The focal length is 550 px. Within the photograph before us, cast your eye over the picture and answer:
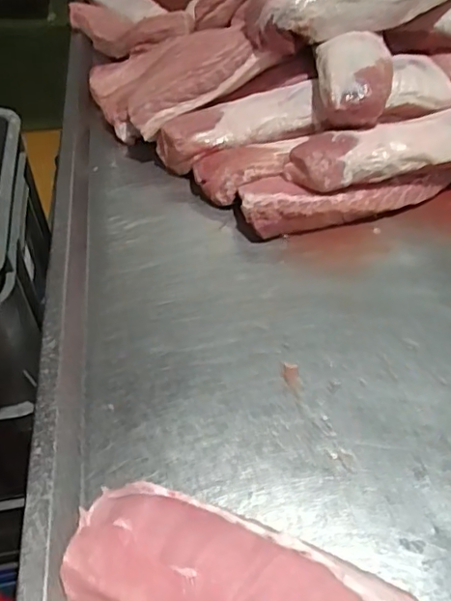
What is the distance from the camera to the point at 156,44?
124.2 cm

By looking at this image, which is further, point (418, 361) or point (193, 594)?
point (418, 361)

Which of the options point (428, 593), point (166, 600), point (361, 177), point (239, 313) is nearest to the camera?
point (166, 600)

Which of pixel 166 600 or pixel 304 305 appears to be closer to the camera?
pixel 166 600

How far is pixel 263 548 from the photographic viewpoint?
19.60 inches

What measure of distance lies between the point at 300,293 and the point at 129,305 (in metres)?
0.240

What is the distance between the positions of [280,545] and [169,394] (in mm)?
227

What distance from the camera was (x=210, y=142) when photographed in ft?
3.121

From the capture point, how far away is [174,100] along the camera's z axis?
96.8 centimetres

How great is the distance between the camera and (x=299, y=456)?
607mm

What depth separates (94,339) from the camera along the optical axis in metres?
0.720

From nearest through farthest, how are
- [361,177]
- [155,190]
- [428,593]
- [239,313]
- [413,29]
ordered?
[428,593] → [239,313] → [361,177] → [155,190] → [413,29]

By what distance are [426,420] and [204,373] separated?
26.8 centimetres

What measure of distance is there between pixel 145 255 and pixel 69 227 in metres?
0.125

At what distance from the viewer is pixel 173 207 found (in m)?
0.933

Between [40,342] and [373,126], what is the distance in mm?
623

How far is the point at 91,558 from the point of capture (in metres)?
0.488

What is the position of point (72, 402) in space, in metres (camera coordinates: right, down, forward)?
(-0.177, 0.118, 0.646)

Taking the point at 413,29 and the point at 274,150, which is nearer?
the point at 274,150

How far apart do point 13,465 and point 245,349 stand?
1.349 ft

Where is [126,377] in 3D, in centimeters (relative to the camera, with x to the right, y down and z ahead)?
(-12.0, 9.4, 67.9)

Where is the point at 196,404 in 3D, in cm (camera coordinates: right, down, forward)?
(-3.4, 12.2, 65.1)

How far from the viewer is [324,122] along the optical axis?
0.951 metres
